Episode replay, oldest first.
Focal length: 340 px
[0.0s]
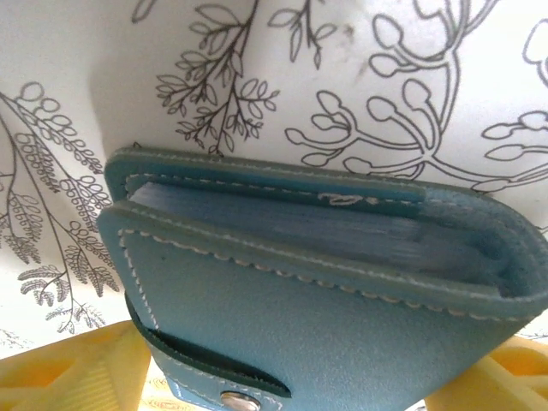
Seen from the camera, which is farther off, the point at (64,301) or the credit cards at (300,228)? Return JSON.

{"result": "point at (64,301)"}

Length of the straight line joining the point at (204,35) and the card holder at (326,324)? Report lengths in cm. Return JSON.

{"result_cm": 4.8}

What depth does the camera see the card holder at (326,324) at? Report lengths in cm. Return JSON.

{"result_cm": 5.6}

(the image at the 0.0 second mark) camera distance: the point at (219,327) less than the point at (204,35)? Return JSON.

{"result": false}

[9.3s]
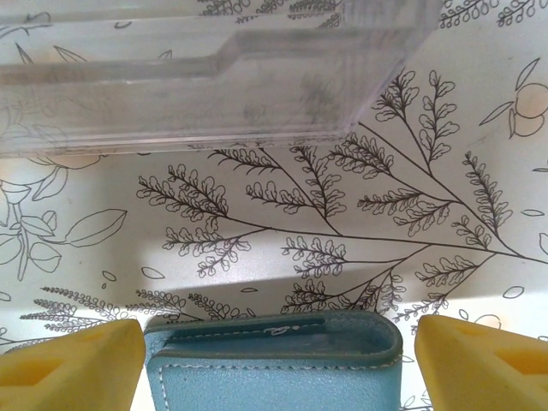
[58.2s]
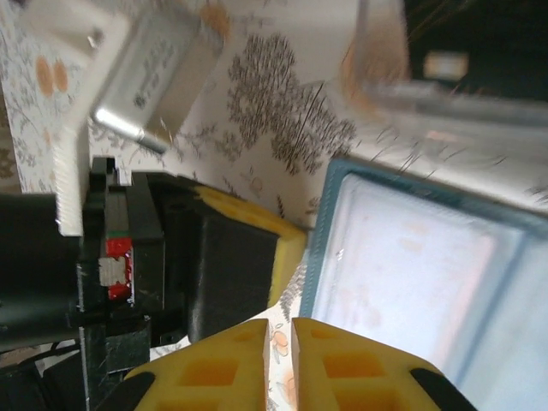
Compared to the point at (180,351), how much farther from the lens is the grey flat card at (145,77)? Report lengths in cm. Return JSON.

{"result_cm": 2.3}

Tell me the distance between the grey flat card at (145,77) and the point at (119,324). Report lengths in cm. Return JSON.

{"result_cm": 7.1}

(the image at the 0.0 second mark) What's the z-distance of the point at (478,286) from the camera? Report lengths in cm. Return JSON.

{"result_cm": 4.7}

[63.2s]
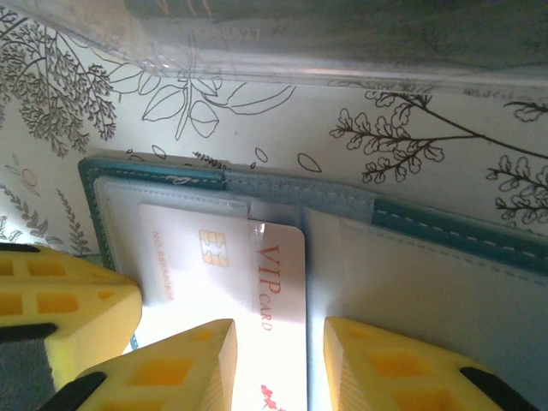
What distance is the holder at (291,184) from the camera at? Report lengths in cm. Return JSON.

{"result_cm": 8.7}

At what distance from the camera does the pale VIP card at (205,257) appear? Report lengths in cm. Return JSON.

{"result_cm": 10.2}

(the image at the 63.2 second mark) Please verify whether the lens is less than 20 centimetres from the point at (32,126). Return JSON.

{"result": true}

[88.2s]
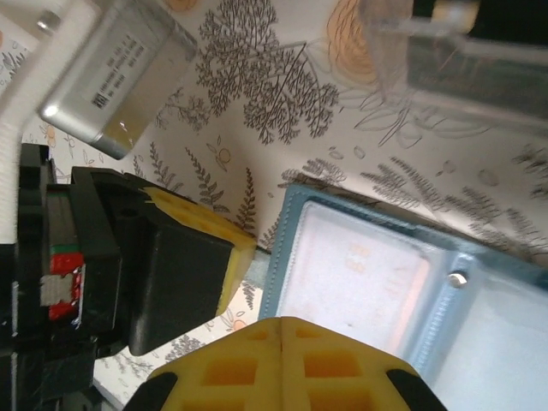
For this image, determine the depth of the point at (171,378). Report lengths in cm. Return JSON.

{"result_cm": 6.1}

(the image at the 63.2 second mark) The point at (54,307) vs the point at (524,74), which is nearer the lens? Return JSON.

{"result": "point at (524,74)"}

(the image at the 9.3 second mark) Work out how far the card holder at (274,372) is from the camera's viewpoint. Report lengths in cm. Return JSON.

{"result_cm": 8.9}

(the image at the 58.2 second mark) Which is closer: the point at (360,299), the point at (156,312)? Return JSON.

{"result": "point at (156,312)"}

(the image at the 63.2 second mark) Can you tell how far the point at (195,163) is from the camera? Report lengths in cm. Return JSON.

{"result_cm": 9.9}

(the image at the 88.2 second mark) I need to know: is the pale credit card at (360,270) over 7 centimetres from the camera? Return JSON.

{"result": true}

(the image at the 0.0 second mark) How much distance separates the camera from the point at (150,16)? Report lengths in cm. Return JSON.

{"result_cm": 4.4}

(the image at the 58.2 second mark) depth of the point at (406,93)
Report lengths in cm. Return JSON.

{"result_cm": 13.2}

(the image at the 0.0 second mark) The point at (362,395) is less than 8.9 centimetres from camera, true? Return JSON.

{"result": true}

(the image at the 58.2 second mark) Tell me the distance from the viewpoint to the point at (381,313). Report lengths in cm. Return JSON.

{"result_cm": 15.1}

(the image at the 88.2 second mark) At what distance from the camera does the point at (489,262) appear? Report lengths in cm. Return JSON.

{"result_cm": 11.9}

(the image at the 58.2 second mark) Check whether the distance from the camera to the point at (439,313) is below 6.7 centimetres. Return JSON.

{"result": false}

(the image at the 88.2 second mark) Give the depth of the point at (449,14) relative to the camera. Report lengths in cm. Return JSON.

{"result_cm": 9.1}

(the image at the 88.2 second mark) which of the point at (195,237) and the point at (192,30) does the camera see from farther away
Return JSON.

{"result": "point at (192,30)"}

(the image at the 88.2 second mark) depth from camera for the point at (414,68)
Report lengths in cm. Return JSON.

{"result_cm": 12.3}

